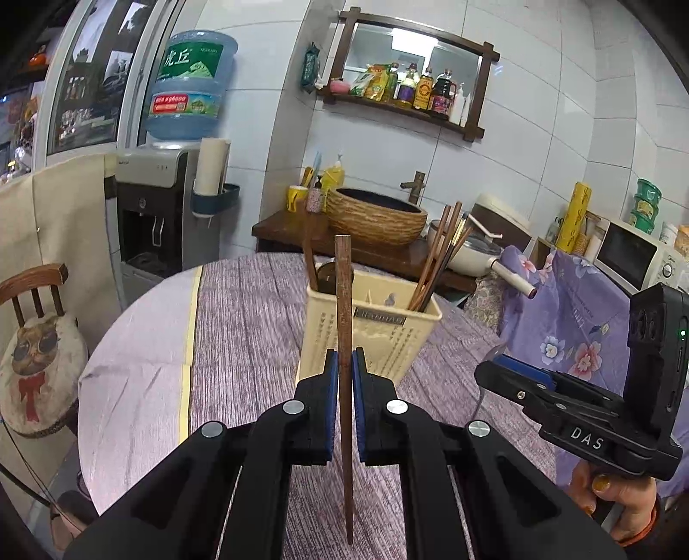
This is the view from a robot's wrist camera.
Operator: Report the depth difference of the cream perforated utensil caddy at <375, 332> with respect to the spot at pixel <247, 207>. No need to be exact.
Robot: -61 cm
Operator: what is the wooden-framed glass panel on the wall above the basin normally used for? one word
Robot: reflection
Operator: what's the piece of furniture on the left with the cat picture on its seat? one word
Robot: chair
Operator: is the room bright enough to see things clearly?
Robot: yes, the room is brightly lit and most things are easy to make out.
